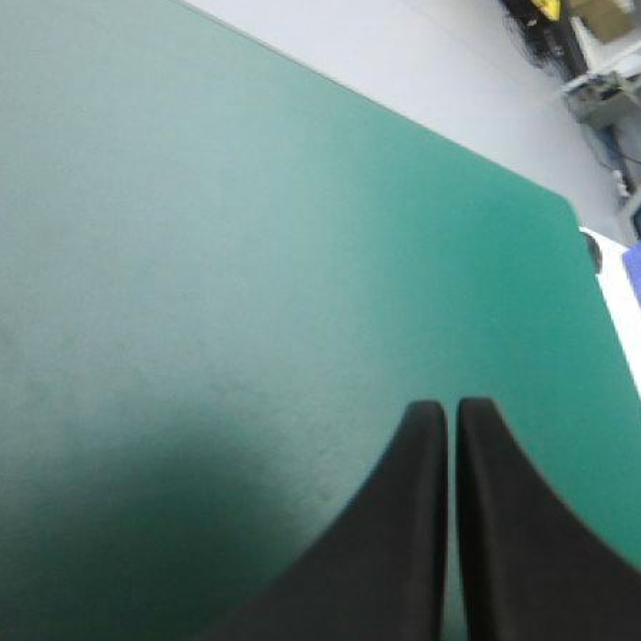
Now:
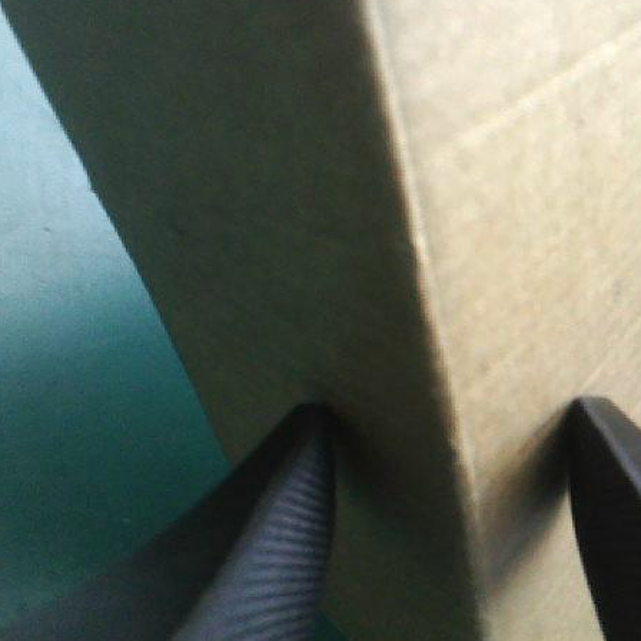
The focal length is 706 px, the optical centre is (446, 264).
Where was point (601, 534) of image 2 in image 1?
on the gripper
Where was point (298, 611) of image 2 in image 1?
on the gripper
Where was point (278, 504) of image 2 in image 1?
on the gripper
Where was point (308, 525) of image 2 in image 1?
on the gripper
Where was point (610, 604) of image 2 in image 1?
on the gripper
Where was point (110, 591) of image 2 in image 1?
on the gripper
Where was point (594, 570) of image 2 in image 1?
on the gripper
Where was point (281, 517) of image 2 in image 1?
on the gripper
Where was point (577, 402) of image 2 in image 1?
on the gripper
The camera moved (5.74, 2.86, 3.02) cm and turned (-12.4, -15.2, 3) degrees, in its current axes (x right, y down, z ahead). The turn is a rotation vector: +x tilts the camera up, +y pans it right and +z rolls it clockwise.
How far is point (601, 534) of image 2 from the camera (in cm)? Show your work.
Match in image 1: it moves with the camera, so can't triangulate
Depth by eye: about 10.0 cm
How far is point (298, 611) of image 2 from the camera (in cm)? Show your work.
Match in image 1: it moves with the camera, so can't triangulate
Depth by eye: about 9.6 cm
